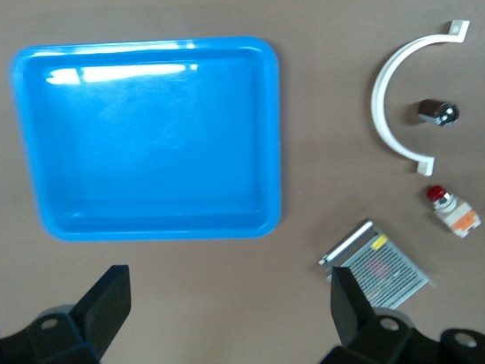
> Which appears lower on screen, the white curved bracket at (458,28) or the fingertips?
the fingertips
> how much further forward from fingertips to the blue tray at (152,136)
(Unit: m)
approximately 0.31 m
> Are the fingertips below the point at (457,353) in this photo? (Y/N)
N
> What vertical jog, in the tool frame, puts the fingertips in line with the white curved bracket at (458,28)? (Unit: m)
up: 0.19 m
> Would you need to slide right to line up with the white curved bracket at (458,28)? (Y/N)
Y
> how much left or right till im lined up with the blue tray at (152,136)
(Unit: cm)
left: 13 cm
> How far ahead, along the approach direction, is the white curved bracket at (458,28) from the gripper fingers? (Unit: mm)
approximately 267 mm
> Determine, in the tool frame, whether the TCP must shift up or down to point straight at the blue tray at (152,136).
up
